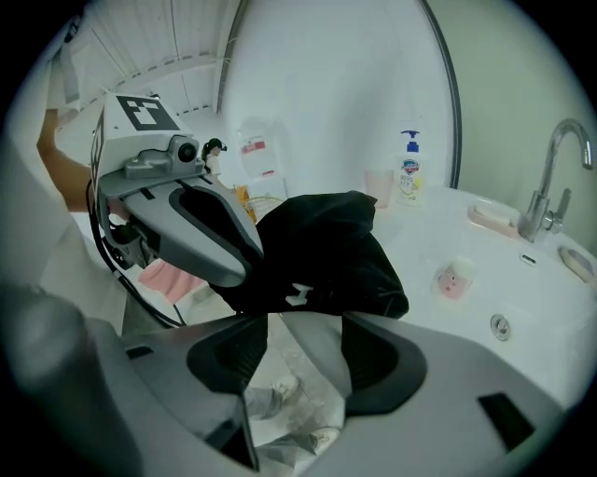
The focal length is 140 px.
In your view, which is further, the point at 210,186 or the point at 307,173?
the point at 307,173

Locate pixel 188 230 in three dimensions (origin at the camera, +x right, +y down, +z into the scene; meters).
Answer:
(-0.071, -0.007, 0.077)

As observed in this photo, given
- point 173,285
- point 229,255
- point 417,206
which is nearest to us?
point 229,255

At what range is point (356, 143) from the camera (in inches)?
18.52

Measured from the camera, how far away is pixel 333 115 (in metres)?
0.485

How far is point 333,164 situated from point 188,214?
69.4 cm

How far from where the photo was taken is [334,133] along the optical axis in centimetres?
53.5

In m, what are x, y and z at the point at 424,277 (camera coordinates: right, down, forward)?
(0.286, 0.082, 0.251)

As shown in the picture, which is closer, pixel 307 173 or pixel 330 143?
pixel 330 143

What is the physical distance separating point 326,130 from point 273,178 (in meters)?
0.629

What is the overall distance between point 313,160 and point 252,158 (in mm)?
560

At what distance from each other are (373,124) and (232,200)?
551 mm

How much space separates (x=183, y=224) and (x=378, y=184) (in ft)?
1.279

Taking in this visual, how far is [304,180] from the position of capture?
2.903 ft

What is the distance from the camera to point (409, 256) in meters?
0.273

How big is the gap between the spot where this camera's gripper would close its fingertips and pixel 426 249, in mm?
370

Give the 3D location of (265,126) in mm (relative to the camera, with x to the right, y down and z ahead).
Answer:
(-259, -897, 905)

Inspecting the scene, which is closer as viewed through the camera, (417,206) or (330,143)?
(417,206)

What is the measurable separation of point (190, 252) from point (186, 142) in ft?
0.323

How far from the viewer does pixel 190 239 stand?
0.075m

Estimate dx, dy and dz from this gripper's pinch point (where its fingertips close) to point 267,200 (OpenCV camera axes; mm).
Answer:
(-255, -389, 1027)

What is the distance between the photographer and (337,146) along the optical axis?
55.8 cm

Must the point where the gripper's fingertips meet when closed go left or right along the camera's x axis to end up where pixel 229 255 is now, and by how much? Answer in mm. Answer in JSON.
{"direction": "left", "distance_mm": 38}

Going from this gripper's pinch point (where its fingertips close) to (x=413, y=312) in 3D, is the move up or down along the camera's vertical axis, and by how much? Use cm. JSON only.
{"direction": "down", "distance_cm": 8.4}

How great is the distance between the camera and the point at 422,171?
0.877 ft

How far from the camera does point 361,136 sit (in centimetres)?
43.8

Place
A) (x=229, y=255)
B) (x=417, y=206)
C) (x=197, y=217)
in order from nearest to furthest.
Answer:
(x=229, y=255), (x=197, y=217), (x=417, y=206)
